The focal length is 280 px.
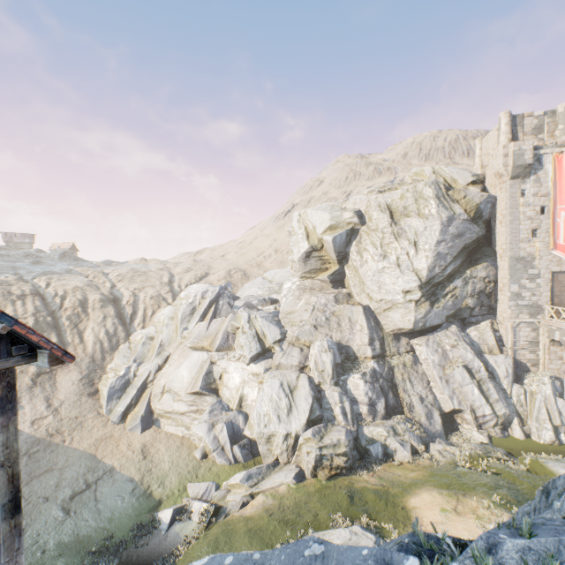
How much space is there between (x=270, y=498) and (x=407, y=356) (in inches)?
626

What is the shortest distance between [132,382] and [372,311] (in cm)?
2376

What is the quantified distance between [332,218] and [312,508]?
25011 mm

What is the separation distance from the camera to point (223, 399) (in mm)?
23969

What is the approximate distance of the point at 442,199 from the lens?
26.2m

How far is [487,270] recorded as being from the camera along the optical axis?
2575cm

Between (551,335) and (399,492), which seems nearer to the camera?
(399,492)

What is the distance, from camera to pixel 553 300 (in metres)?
23.6

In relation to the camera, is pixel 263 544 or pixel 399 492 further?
pixel 399 492

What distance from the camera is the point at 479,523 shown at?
12703mm

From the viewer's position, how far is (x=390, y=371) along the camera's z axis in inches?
957

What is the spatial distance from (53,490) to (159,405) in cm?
803

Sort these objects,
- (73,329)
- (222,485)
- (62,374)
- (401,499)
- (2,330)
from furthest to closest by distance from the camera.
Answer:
(73,329), (62,374), (222,485), (401,499), (2,330)

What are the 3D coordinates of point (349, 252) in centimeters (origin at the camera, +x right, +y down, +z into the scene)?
(706, -323, 2992)

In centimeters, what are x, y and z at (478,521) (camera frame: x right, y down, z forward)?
(890, 1082, 1280)

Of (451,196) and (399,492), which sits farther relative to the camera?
(451,196)

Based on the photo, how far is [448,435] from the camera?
70.4ft

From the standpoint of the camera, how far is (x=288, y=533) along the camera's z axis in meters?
13.3

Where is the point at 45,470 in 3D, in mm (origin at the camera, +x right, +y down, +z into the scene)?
(-15444, 12223, 18406)

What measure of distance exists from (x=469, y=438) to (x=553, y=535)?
21189 millimetres

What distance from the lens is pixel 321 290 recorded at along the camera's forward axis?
31.0 meters

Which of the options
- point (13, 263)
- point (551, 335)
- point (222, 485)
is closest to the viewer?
point (222, 485)

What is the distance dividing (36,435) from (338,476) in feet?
71.5
